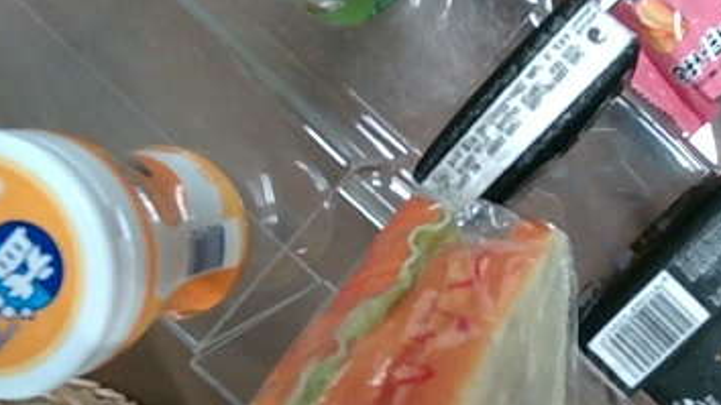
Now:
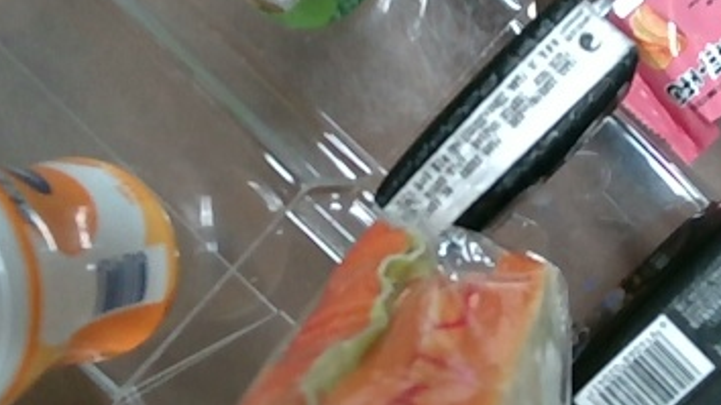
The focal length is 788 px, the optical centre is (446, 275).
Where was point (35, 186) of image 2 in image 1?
[141, 171]
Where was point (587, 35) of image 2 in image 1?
[594, 29]
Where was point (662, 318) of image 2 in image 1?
[664, 273]
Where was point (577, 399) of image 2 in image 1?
[589, 345]
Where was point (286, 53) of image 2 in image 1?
[325, 45]
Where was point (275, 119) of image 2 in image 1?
[317, 104]
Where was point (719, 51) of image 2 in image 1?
[720, 35]
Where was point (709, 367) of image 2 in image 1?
[705, 315]
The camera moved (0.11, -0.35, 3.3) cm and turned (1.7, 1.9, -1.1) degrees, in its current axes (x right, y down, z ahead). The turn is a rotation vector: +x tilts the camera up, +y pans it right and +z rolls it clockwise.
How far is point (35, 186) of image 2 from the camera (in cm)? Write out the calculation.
Match in image 1: (141, 171)
Lens distortion: small
Without the rotation = (141, 171) rotated by (-1.7, -1.9, 1.1) degrees = (114, 187)
Parallax in x = 114 − 35 = 79 px
Pixels from centre = 114 − 446 = -332 px
Depth = (focal length × move right − pixels from centre × move ahead) ÷ parallax = (788 × 0.11 − (-332) × 3.3) ÷ 79 = (86.68 − (-1095.6)) ÷ 79 = 1182.28 ÷ 79 = 15.0 cm
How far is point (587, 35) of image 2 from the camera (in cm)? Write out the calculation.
Match in image 1: (594, 29)
Lens distortion: small
Without the rotation = (594, 29) rotated by (-1.7, -1.9, 1.1) degrees = (570, 58)
Parallax in y = 58 − 35 = 23 px
Pixels from centre = 58 − 275 = -217 px
Depth = (focal length × move down − pixels from centre × move ahead) ÷ parallax = (788 × (-0.35) − (-217) × 3.3) ÷ 23 = (-275.8 − (-716.1)) ÷ 23 = 440.3 ÷ 23 = 19.1 cm
